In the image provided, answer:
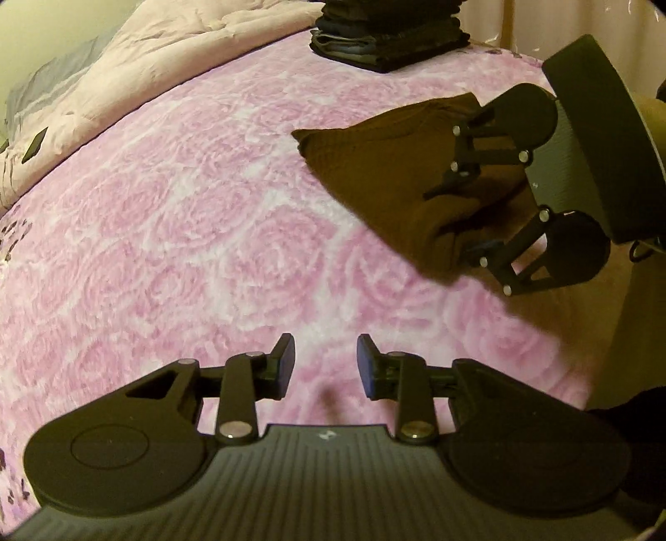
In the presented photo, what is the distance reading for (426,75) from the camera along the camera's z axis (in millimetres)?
506

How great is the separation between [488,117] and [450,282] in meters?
0.142

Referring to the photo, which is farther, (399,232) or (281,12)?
(281,12)

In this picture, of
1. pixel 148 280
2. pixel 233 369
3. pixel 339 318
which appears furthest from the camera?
pixel 148 280

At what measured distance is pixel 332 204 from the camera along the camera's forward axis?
32.0 cm

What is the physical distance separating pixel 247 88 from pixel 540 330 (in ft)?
2.256

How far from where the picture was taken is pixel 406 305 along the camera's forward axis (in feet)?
0.794

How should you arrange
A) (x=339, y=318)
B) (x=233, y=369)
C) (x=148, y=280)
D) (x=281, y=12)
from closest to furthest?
(x=233, y=369), (x=339, y=318), (x=148, y=280), (x=281, y=12)

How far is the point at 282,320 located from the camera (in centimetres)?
25.3

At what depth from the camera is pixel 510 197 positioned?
27.0 cm

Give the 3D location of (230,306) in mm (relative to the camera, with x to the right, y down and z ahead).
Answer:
(-87, 32, 268)

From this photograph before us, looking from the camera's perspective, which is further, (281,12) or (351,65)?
(281,12)

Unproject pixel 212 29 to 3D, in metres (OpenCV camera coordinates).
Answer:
(-0.402, -0.851, 0.779)

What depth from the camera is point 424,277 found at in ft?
0.833

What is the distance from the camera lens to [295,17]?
2.592 ft

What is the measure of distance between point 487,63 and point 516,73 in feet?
0.252

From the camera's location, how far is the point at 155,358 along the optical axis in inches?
9.78

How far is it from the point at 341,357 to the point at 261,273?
112 mm

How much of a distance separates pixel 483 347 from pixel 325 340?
0.408 feet

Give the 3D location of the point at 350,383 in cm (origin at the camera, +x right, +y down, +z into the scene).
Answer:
(1.8, 8.2, 21.4)

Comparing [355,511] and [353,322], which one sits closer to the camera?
[355,511]

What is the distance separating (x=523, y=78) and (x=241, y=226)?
65.2 cm

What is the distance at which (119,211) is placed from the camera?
39.3 cm
